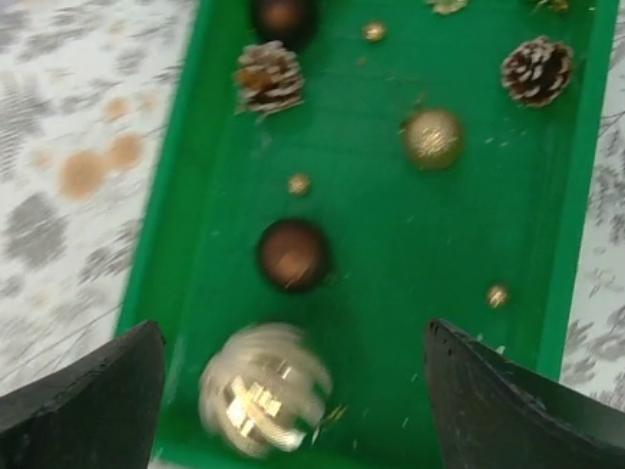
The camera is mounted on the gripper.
The dark brown bauble seen at <293, 254> stays put; if you carried the gold glitter bauble seen at <432, 132> there, would you move it right or left across the image?
(A) left
(B) right
(A)
Compared with the dark brown bauble seen at <293, 254>, is the pinecone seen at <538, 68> down or up in the picture?
(A) down
(B) up
(B)
Lateral avoidance of the pinecone: which direction should the gripper move?
(A) left
(B) right
(A)
To head to the gold glitter bauble seen at <432, 132>, should the dark brown bauble seen at <293, 254> move down or up in the image?
(A) up
(B) down
(A)
